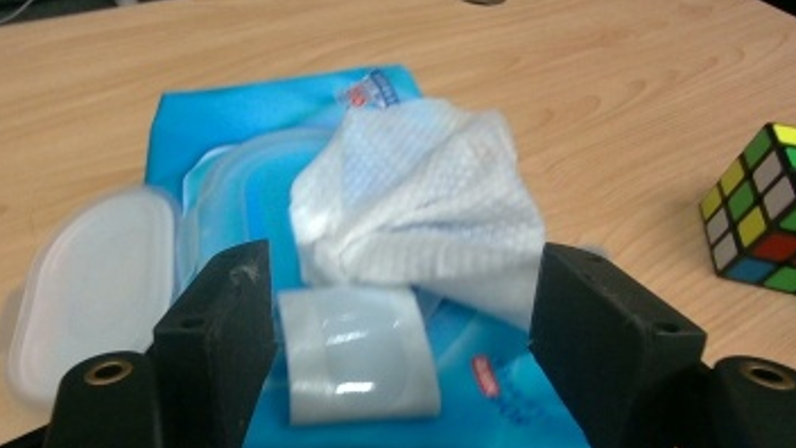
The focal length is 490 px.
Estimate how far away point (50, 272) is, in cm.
17.2
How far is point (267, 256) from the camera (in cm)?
10.1
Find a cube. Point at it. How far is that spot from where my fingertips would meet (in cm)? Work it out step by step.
Where the fingertips would meet: pixel (401, 295), depth ≈ 11.4 cm
Cube: pixel (769, 204), depth ≈ 21.9 cm
Ahead = object depth - fingertip depth = 21.9 - 11.4 = 10.5 cm
Right of the fingertips ≈ 17.5 cm
Down from the fingertips ≈ -3.4 cm
Straight-line distance = √(ahead² + right² + down²) = √(10.5² + 17.5² + (-3.4)²) = 20.7 cm
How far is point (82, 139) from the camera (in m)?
0.284
